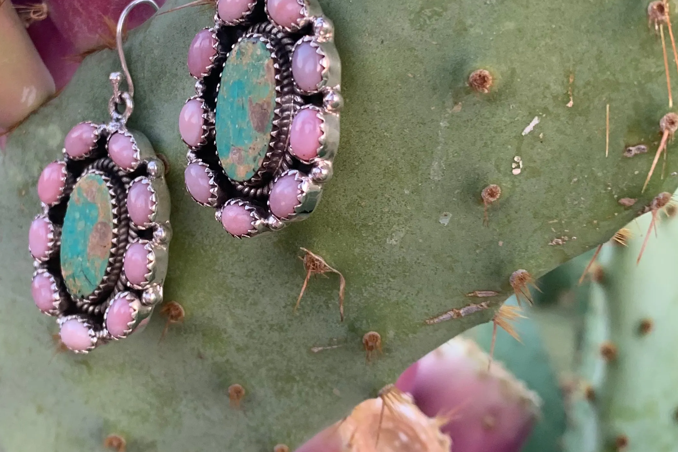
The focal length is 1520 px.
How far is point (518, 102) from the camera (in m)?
0.178
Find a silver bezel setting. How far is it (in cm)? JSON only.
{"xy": [284, 108], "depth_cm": 18.3}
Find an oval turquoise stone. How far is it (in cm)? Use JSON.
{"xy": [245, 108], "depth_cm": 18.6}
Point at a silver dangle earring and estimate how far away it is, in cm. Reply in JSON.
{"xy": [263, 94], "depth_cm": 18.4}
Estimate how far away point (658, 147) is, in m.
0.175
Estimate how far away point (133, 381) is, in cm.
21.6
